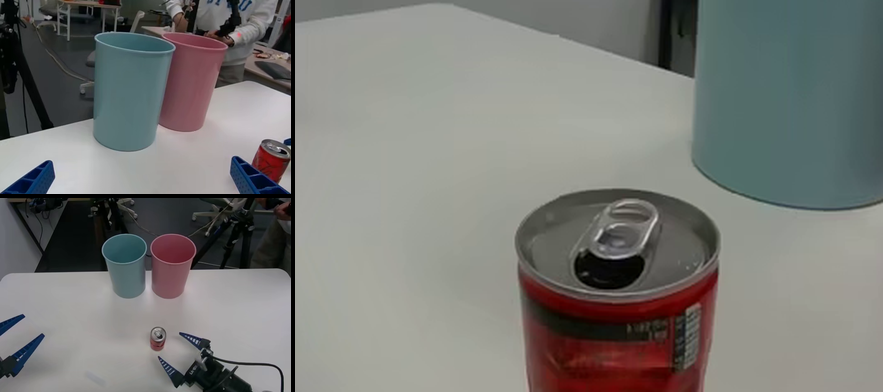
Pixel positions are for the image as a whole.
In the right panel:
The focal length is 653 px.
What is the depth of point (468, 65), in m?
0.64
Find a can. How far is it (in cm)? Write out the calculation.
Position in the image: (616, 379)
Edges: (527, 374), (703, 374)
Span in pixels = 703 - 527 = 176 px
Real span ~ 4.7 cm
Distance from the camera = focal length * real span / span in pixels = 653 * 4.7 / 176 = 17.4 cm
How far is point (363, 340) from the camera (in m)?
0.29
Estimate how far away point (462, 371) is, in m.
0.27
